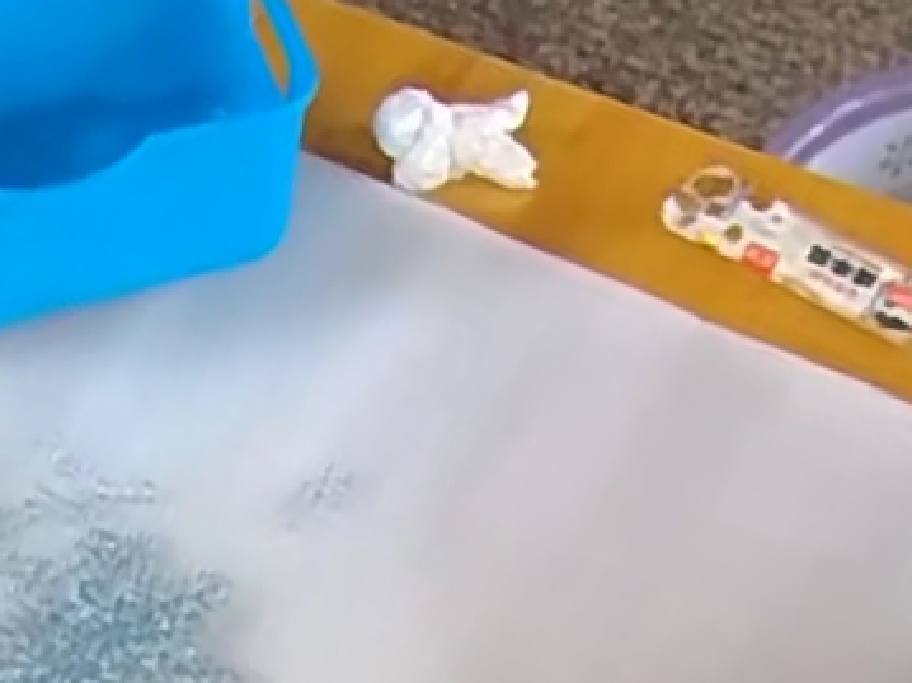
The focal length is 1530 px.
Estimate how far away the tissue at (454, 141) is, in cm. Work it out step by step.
Edges: (374, 141), (526, 142)
Real span ≈ 5.1 cm
Span in the image = sqrt((526 - 374)^2 + (142 - 141)^2) = 152 px
Distance = focal length * real span / span in the image = 1530 * 5.1 / 152 = 51.3 cm
